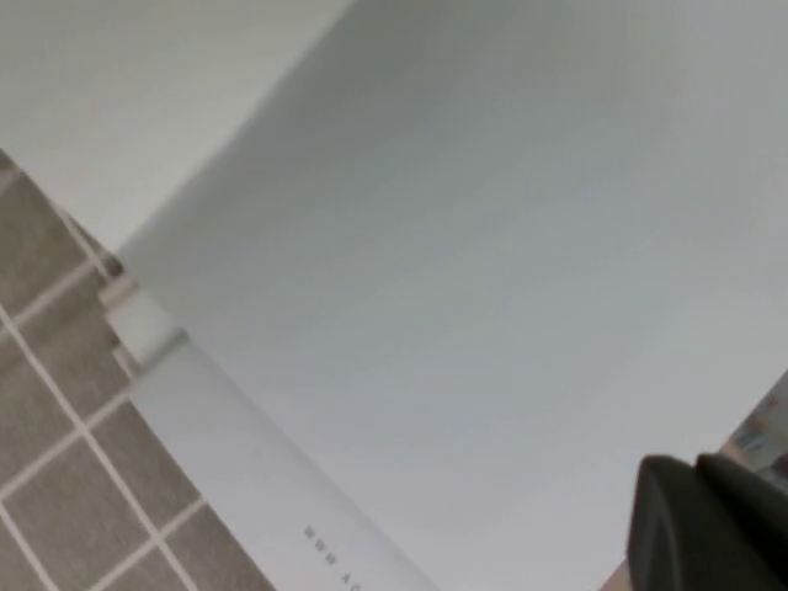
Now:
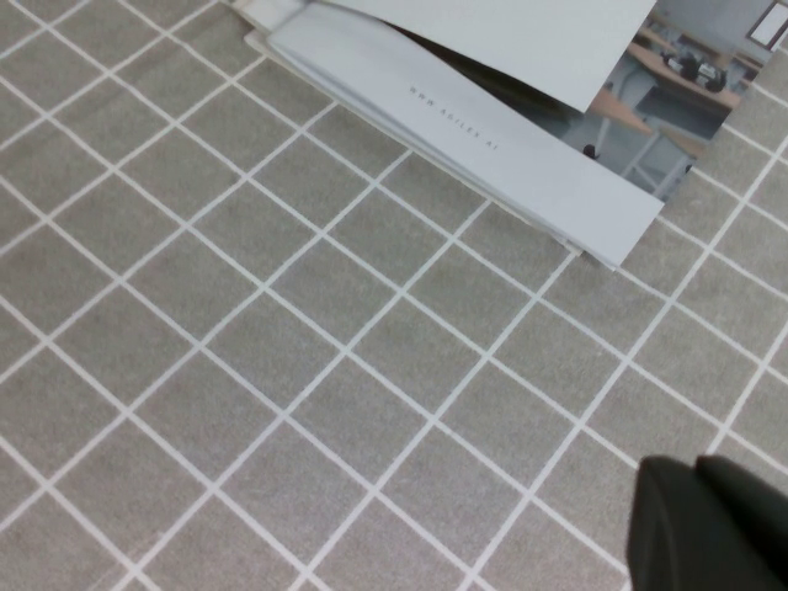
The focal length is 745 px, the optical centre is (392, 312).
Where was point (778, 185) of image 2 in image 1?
out of view
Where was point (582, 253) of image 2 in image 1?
out of view
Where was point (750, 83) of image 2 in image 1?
out of view
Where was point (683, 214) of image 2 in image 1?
out of view
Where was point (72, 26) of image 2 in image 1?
out of view
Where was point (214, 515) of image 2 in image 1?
out of view
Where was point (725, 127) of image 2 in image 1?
out of view
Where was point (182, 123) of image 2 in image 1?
[4, 503]
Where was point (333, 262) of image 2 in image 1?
out of view
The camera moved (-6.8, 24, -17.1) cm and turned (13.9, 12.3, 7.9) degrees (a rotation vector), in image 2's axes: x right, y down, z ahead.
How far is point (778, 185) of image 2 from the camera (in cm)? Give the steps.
In image 1: out of view, so can't triangulate
Depth by eye ≈ 39.1 cm
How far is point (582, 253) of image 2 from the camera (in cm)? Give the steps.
In image 1: out of view, so can't triangulate
Depth by eye ≈ 36.2 cm
